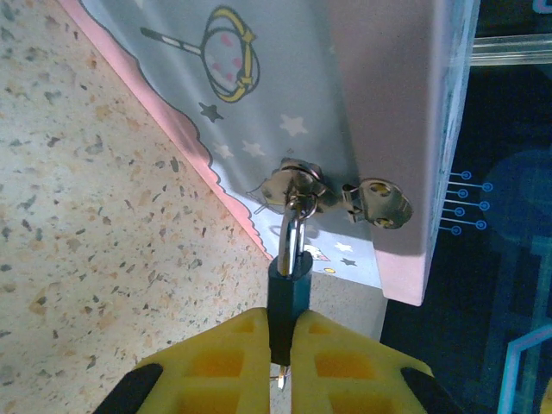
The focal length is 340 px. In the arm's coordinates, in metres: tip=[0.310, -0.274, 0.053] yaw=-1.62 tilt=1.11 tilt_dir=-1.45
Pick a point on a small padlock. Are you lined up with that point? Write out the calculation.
Small padlock: at (289, 289)
Where the gripper would land if lowered straight down: (165, 290)
Offset right in the picture ≈ -0.004 m
Offset up in the picture ≈ 0.017 m
Picture right, in the arm's axes = (cos(yaw), sin(yaw)) = (cos(-1.62), sin(-1.62)) = (-0.049, -0.999)
Picture up, in the arm's axes = (-sin(yaw), cos(yaw)) = (0.999, -0.049)
Move = offset right * picture right + offset up * picture up = -0.004 * (-0.049, -0.999) + 0.017 * (0.999, -0.049) = (0.017, 0.003) m
Target = tip + move = (0.310, -0.274) + (0.017, 0.003) = (0.327, -0.271) m
Length of the move = sqrt(0.017^2 + 0.003^2) = 0.017 m
Lined up (within 0.02 m)? 0.017 < 0.02, so yes
